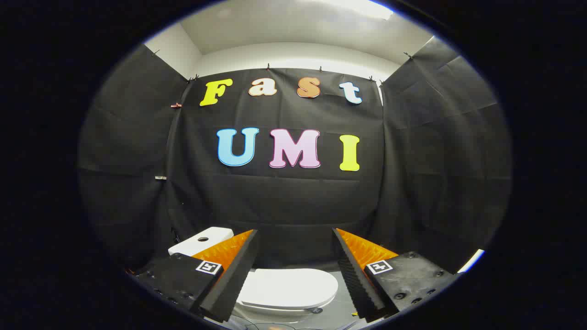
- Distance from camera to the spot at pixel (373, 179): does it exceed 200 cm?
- No
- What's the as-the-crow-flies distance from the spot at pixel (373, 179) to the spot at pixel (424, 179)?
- 40.1 cm
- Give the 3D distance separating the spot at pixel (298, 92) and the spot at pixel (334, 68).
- 75.4 cm
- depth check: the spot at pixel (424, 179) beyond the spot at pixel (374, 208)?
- No
